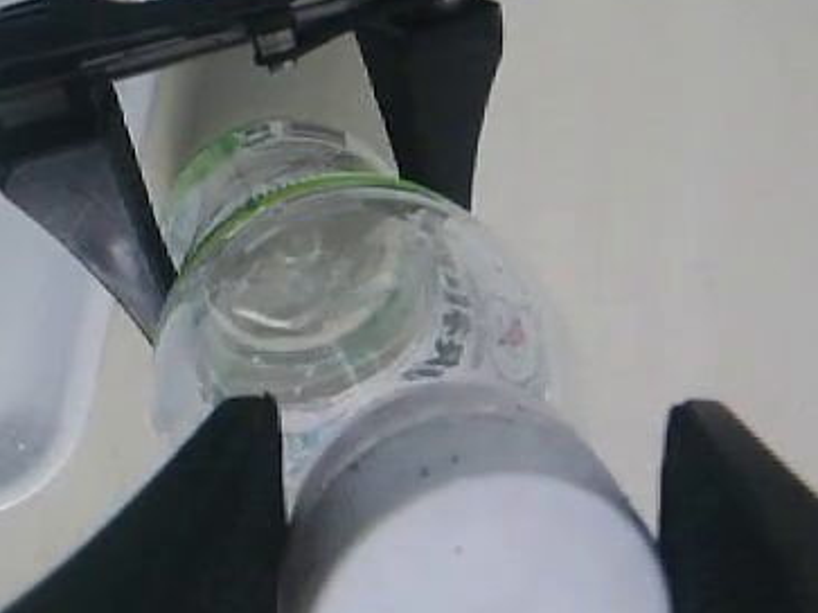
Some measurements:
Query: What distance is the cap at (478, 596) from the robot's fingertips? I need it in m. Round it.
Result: 0.02 m
